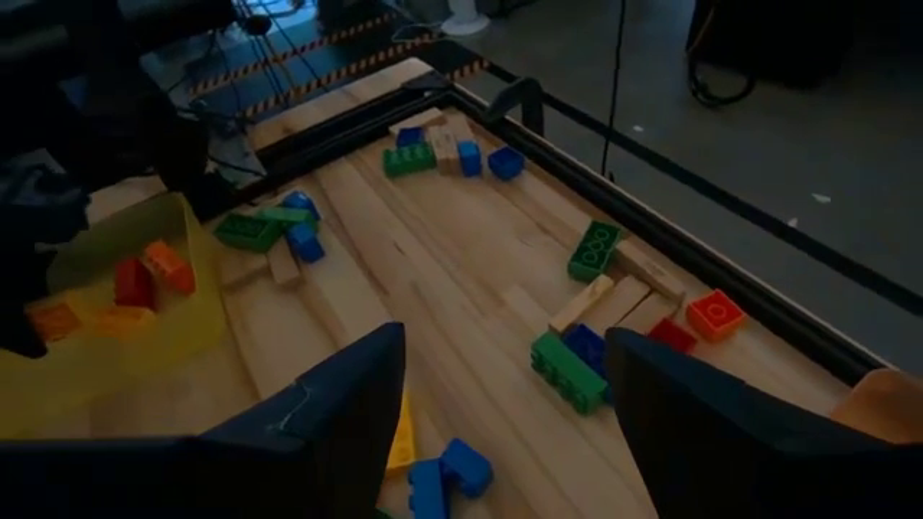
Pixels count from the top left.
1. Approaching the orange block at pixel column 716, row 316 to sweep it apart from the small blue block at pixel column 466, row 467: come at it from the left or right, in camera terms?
left
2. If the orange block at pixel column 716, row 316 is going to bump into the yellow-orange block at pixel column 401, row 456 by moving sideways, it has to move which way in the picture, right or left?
left
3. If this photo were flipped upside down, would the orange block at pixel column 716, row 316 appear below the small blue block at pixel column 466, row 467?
yes
